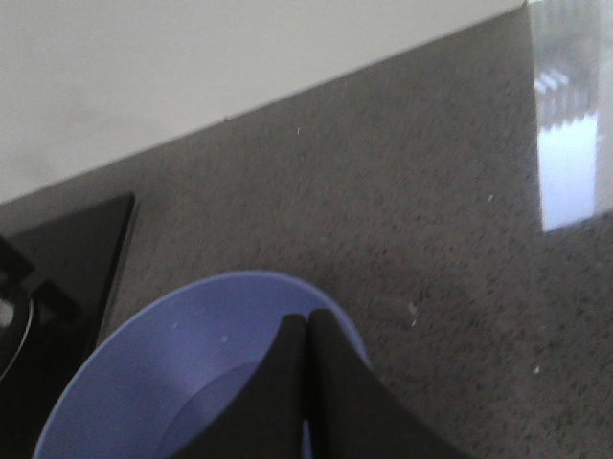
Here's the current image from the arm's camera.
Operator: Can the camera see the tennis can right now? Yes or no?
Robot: no
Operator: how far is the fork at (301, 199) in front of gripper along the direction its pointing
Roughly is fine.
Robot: I can't spot any fork.
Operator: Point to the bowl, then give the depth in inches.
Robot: (192, 363), 10 inches
